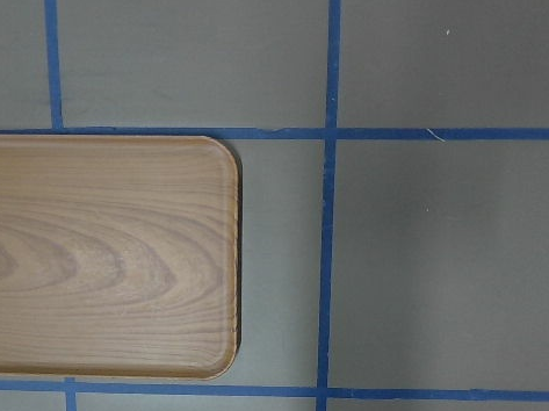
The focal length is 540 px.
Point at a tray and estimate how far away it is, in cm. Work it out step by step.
Pixel: (65, 254)
Edge pixels: (66, 374), (68, 136)
Size in the image = √((68 − 66)² + (374 − 136)²) = 238 px
Physical size ≈ 22.2 cm
Depth = focal length × physical size ÷ size in the image = 540 × 22.2 ÷ 238 = 50.4 cm
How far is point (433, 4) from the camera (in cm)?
45.0
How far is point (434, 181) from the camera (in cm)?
47.7
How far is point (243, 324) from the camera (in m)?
0.504
